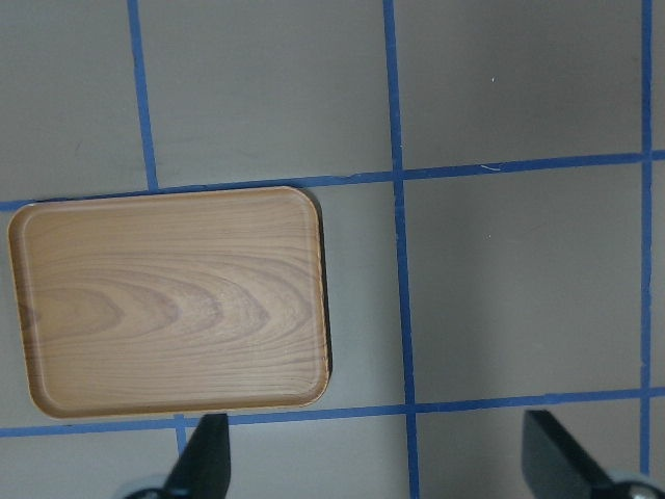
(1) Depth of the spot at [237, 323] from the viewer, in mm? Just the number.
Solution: 495
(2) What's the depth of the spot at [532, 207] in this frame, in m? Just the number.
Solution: 0.48
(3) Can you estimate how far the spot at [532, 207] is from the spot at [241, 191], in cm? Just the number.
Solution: 29
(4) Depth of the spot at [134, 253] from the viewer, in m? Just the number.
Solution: 0.49
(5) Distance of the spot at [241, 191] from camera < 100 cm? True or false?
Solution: True
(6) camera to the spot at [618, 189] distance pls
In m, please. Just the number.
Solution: 0.47
